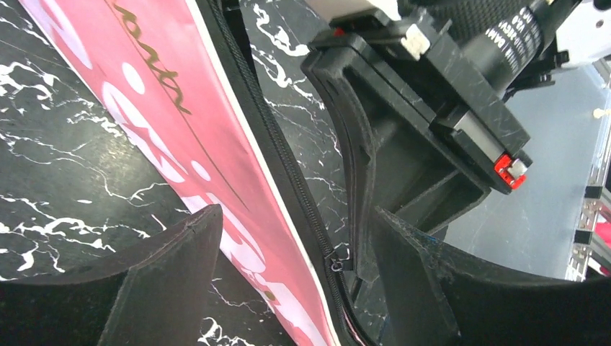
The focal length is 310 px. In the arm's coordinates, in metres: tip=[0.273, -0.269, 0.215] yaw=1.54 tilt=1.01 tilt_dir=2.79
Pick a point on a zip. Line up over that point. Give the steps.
Zip: at (336, 266)
Spot straight below the gripper: (291, 212)
Error right in the image ≈ 0.033 m
Error up in the image ≈ -0.031 m
Image right, in the arm's axes = (cos(yaw), sin(yaw)) = (cos(1.54), sin(1.54)) = (0.031, 1.000)
Image up, in the arm's axes = (-sin(yaw), cos(yaw)) = (-1.000, 0.031)
Move = error right · image right + error up · image up = 0.033 · (0.031, 1.000) + (-0.031) · (-1.000, 0.031) = (0.032, 0.032) m
Goal = tip + move = (0.273, -0.269) + (0.032, 0.032) = (0.305, -0.237) m
Length of the move = √(0.032² + 0.032²) = 0.045 m
Lined up before moving (within 0.02 m)? 0.045 ≥ 0.02, so no
